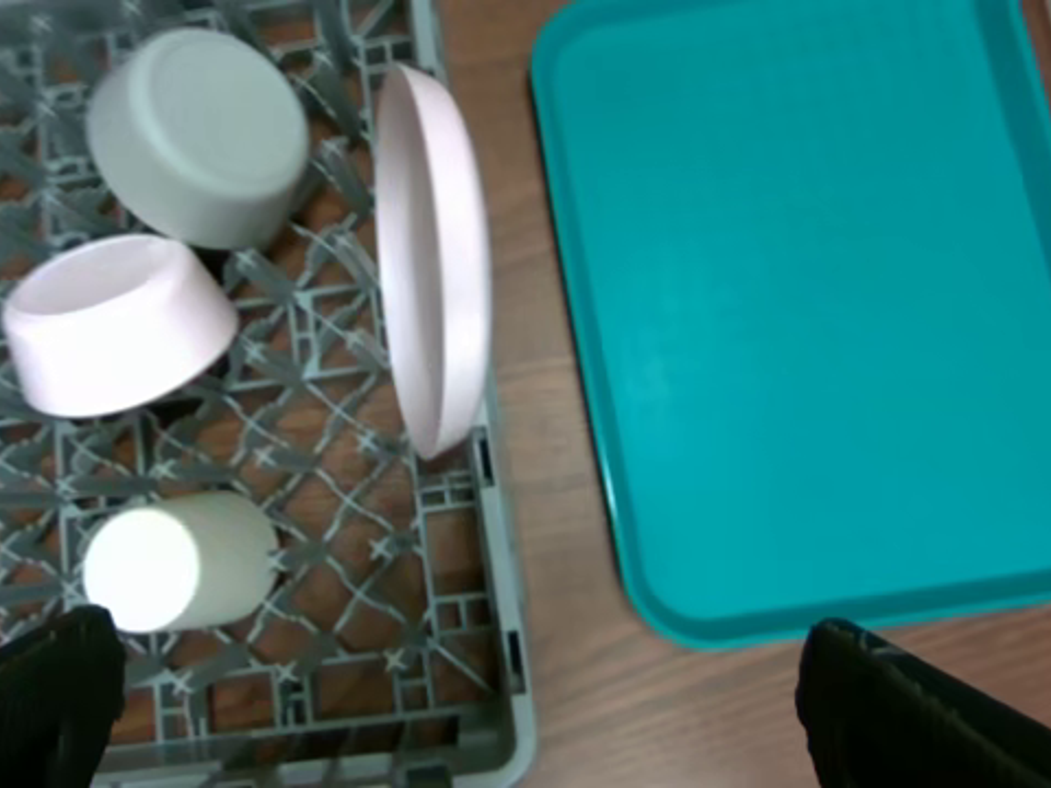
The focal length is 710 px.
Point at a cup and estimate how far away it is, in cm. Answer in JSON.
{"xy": [195, 119], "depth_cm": 36.0}
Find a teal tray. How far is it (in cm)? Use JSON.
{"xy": [879, 462], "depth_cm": 42.0}
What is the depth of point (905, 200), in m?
0.44
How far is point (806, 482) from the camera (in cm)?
42.1
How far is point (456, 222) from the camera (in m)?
0.26
